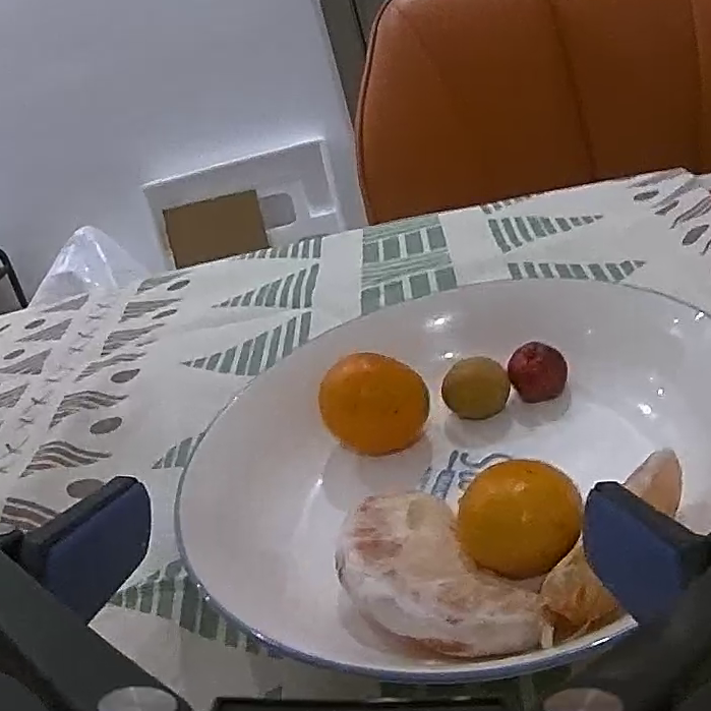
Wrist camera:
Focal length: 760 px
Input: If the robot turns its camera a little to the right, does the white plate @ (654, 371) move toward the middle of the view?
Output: Yes
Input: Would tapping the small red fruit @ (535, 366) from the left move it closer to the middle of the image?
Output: No
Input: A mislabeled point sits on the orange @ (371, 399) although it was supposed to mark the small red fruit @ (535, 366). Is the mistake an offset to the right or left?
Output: Left
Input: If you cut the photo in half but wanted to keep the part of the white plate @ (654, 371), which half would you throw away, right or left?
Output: Left
